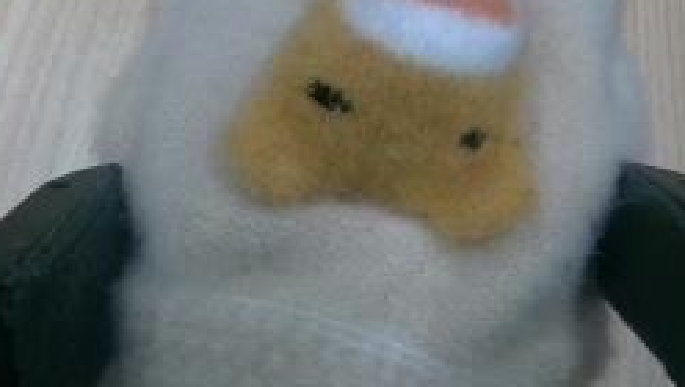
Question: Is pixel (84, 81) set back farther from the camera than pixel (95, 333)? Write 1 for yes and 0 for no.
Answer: 1

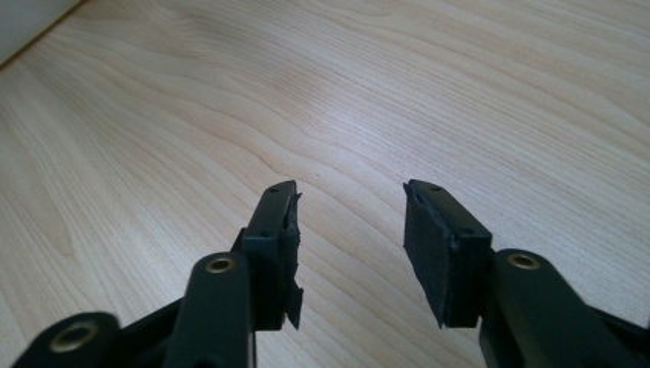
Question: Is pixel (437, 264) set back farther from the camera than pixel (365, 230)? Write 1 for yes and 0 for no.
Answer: 0

